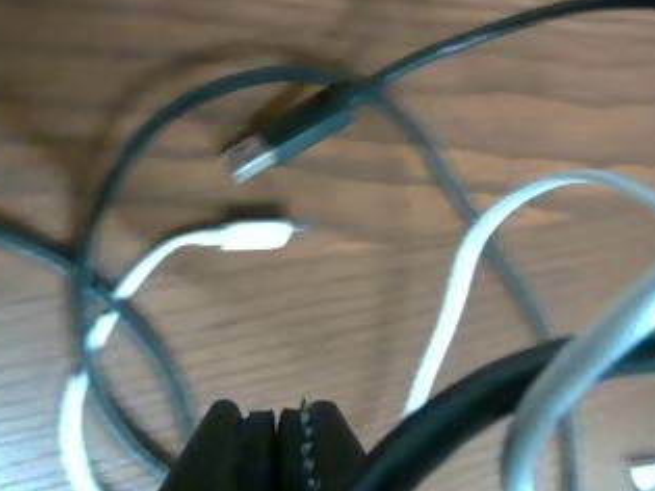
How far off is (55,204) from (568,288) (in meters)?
0.21

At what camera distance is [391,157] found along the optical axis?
0.23 m

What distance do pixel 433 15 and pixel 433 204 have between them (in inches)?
2.67

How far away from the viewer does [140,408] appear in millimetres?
188

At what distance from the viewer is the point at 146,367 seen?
18.8 cm

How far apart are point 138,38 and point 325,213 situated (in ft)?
0.26

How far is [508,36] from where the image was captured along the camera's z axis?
0.860 ft

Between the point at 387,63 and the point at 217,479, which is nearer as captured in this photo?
the point at 217,479

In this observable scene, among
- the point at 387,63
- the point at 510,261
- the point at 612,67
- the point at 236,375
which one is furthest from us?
the point at 612,67

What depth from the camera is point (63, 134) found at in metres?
0.17

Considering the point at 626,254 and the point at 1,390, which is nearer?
the point at 1,390

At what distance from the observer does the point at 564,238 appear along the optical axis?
287 mm

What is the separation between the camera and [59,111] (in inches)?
6.69

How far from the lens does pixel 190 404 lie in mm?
197

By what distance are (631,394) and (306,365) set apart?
0.576ft

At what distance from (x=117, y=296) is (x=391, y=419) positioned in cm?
10.8

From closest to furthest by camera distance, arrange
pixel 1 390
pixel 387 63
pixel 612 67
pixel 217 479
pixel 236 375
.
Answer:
pixel 217 479 < pixel 1 390 < pixel 236 375 < pixel 387 63 < pixel 612 67

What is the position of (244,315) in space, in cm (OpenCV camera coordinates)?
(-2.5, 2.1, 20.5)

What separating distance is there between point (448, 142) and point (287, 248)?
0.08 m

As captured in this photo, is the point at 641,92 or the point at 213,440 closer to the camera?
the point at 213,440

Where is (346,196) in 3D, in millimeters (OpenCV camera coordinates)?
(6, -16, 224)

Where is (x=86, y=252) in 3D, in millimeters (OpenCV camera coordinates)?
(-64, 2, 176)

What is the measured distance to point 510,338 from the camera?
27.2cm
